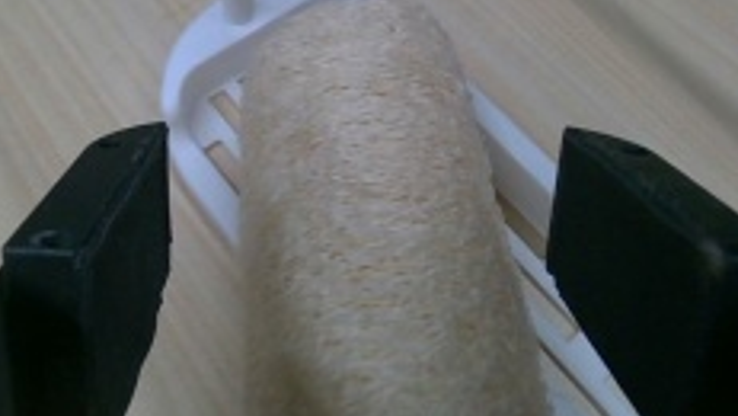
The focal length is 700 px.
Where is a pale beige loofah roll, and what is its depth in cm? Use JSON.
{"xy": [394, 385], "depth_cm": 10.0}
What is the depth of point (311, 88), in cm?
12.5
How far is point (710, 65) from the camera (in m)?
0.189
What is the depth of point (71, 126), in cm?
17.2
